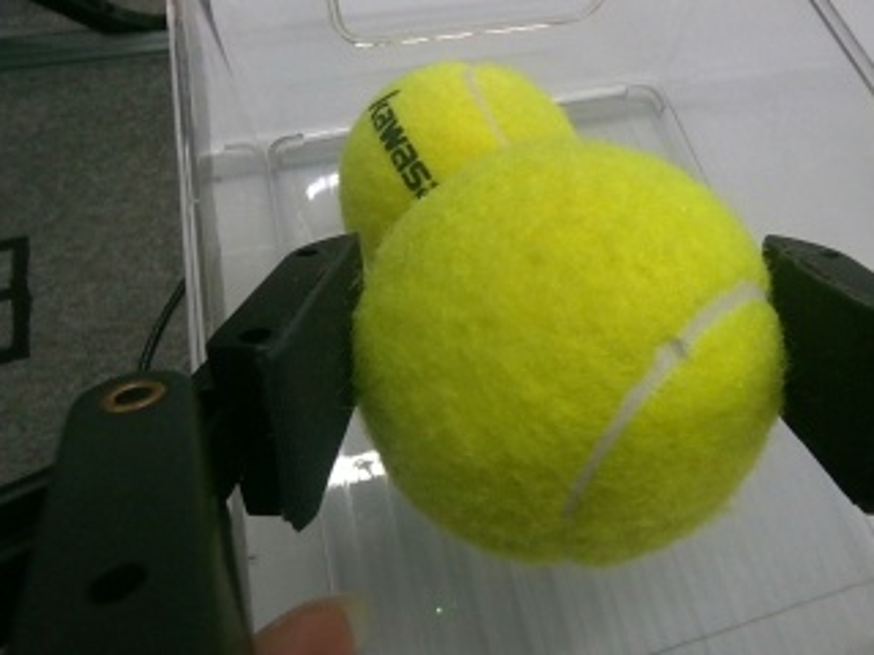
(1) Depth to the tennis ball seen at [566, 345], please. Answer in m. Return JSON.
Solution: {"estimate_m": 0.079}
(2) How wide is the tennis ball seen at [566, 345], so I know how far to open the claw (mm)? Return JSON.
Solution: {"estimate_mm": 67}
